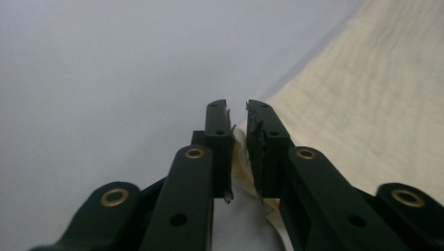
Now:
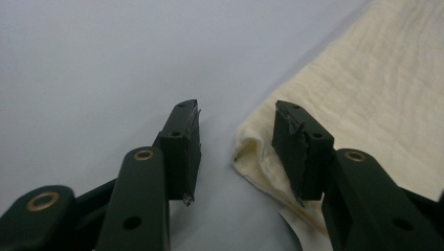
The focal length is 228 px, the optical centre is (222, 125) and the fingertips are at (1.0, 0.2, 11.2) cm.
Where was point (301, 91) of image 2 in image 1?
[284, 104]
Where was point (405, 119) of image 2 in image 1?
[377, 129]
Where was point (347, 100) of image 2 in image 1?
[325, 113]
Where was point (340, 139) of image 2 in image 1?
[319, 147]
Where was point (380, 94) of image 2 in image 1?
[354, 107]
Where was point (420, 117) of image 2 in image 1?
[390, 127]
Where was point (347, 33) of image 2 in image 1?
[325, 52]
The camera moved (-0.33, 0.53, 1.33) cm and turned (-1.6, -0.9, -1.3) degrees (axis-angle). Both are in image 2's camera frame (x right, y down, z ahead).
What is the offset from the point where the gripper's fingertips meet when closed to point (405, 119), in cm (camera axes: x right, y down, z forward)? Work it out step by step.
Match in image 1: (377, 129)
Lens distortion: small
Corrected for the turn = (377, 129) rotated by (1.6, 0.9, 1.3) degrees = (382, 126)
Shift in x = 382 - 405 = -23 px
Pixels from centre = 382 - 222 = 160 px
Depth = (focal length * move right - pixels from centre * move ahead) / shift = (228 * (-0.33) - 160 * 1.33) / (-23) = (-75.24 - 212.8) / (-23) = -288.04 / (-23) = 12.5 cm
Right of the camera ≈ 10.2 cm
Down from the camera ≈ -0.3 cm
From the fingertips = (right, down, depth) - fingertips = (10.2, -0.3, 12.5) - (1.0, 0.2, 11.2) = (9.2, -0.5, 1.3) cm
Would closing now pinch that exact spot? no
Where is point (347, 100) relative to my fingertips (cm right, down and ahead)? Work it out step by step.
Match in image 1: (325, 113)
Lens distortion: small
Corrected for the turn = (325, 113) rotated by (1.6, 0.9, 1.3) degrees = (330, 109)
Shift in x = 330 - 347 = -17 px
Pixels from centre = 330 - 222 = 108 px
Depth = (focal length * move right - pixels from centre * move ahead) / shift = (228 * (-0.33) - 108 * 1.33) / (-17) = (-75.24 - 143.64) / (-17) = -218.88 / (-17) = 12.9 cm
Right of the camera = (x - centre x) * depth / focal length = (347 - 222) * 12.9 / 228 = 7.1 cm
Down from the camera = (y - centre y) * depth / focal length = (100 - 125) * 12.9 / 228 = -1.4 cm
From the fingertips = (right, down, depth) - fingertips = (7.1, -1.4, 12.9) - (1.0, 0.2, 11.2) = (6.1, -1.6, 1.7) cm
Would closing now pinch that exact spot? no
